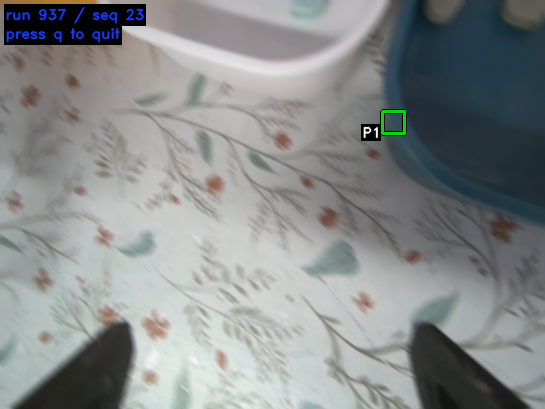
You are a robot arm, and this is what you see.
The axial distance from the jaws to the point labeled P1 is 5.4cm.
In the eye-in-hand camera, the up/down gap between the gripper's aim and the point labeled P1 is 5.2cm up.
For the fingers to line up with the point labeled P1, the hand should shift 4.9cm right.
